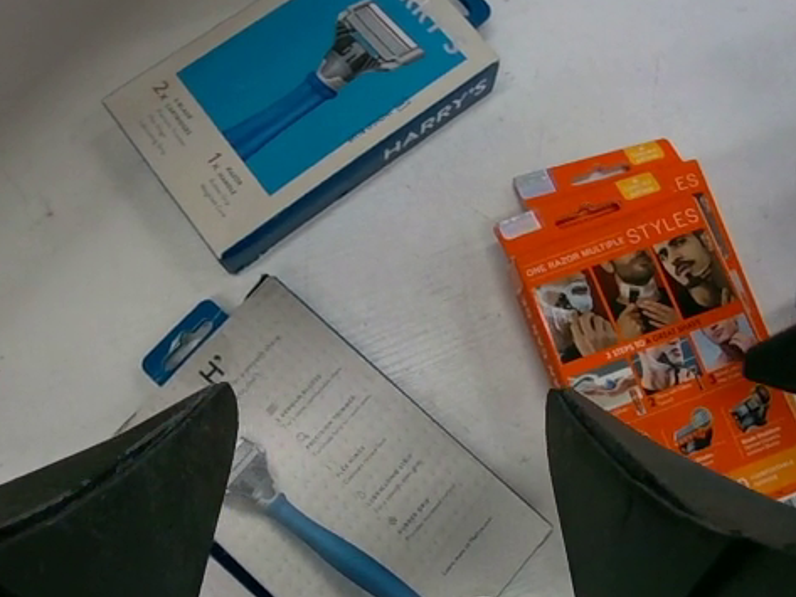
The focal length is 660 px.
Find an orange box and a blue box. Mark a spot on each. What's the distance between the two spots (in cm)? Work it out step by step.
Orange box: pixel (638, 305), depth: about 32.0 cm
Blue box: pixel (315, 86), depth: about 35.9 cm
Offset across the image: about 20.2 cm
Depth offset = 35.9 - 32.0 = 3.9 cm
Total distance = sqrt(offset across the image^2 + depth offset^2) = sqrt(20.2^2 + 3.9^2) = 20.6 cm
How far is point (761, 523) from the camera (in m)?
0.074
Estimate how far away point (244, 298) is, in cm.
33.3
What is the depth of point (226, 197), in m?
0.345
